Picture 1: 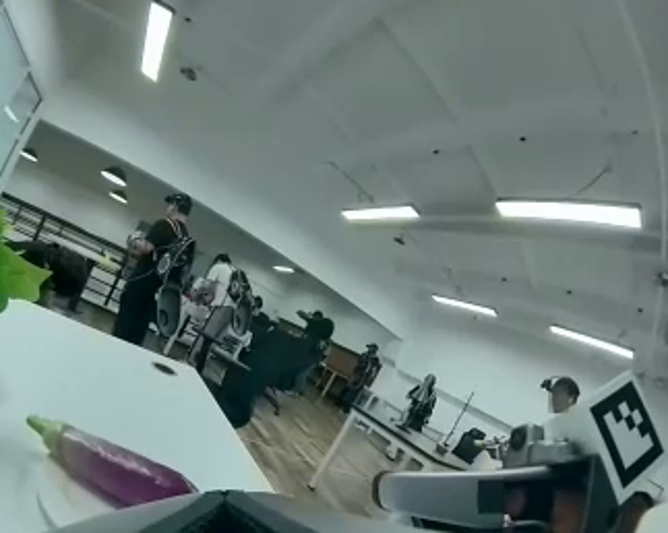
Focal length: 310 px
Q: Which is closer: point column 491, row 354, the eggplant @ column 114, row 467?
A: eggplant @ column 114, row 467
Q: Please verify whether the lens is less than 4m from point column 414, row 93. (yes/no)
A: yes
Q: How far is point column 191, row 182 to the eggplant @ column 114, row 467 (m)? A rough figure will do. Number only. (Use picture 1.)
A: 4.6
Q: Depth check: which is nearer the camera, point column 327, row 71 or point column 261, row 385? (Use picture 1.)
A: point column 261, row 385
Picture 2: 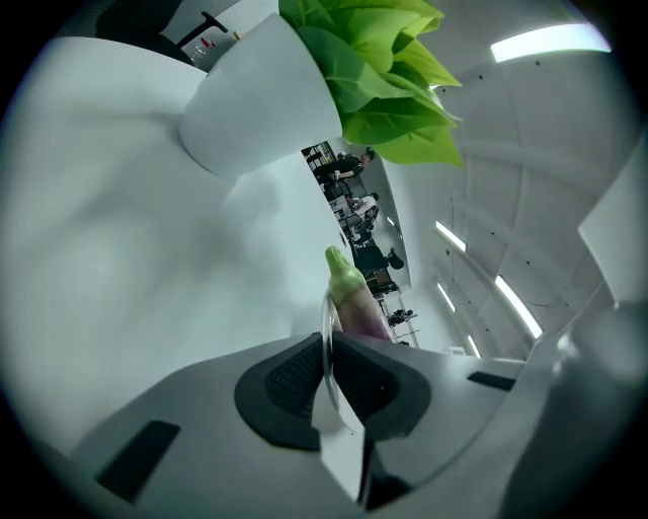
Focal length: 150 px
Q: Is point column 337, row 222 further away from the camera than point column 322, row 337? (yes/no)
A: yes
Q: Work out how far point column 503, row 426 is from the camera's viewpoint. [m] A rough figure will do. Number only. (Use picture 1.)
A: 5.1
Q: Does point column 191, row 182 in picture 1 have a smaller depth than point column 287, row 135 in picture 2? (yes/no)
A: no
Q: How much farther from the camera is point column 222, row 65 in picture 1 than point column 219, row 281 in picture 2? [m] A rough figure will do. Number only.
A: 3.4
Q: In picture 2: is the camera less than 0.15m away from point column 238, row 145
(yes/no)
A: yes
